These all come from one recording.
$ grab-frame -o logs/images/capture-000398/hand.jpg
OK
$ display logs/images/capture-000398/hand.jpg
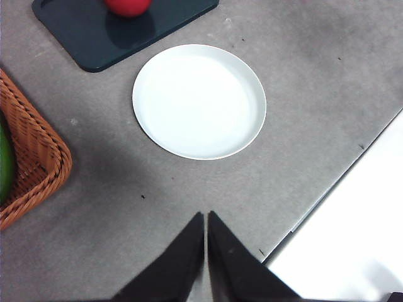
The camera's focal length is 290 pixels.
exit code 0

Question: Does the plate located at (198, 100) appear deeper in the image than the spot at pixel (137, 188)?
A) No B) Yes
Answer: B

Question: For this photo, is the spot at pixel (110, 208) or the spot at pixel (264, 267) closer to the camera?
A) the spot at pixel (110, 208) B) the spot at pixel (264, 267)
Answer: B

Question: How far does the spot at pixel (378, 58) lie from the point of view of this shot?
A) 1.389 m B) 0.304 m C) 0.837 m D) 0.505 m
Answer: D

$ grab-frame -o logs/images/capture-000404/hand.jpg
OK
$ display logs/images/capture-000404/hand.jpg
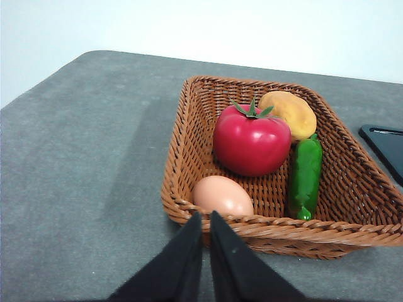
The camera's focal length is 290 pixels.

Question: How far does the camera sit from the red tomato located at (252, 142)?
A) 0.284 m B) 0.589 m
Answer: A

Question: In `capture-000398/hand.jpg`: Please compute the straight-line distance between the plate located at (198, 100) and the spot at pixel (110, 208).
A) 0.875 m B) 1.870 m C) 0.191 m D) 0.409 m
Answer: C

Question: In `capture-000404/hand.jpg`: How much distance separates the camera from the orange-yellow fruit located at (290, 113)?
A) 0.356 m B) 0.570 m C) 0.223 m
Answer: A

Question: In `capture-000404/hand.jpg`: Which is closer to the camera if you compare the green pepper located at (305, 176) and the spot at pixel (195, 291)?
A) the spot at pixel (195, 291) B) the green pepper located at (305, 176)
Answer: A

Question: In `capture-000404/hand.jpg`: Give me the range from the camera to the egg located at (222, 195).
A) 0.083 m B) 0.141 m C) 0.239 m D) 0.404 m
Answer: C

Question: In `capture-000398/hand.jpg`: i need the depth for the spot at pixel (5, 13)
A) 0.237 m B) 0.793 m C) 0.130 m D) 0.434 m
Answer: D

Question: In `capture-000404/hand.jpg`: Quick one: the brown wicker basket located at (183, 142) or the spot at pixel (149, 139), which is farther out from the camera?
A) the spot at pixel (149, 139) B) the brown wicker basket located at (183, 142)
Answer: A

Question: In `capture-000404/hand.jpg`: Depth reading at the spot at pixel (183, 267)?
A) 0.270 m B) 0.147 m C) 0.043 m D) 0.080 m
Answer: D

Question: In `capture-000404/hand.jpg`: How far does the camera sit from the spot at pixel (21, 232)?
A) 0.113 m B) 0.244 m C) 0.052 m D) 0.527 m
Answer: B

